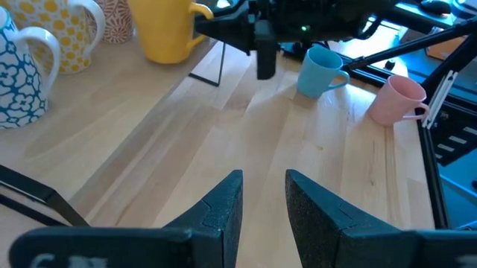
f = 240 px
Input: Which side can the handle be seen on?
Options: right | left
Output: left
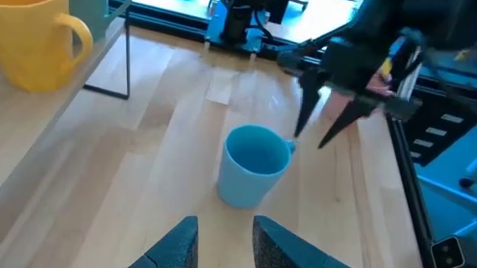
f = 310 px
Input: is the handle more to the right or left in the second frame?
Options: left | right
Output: left
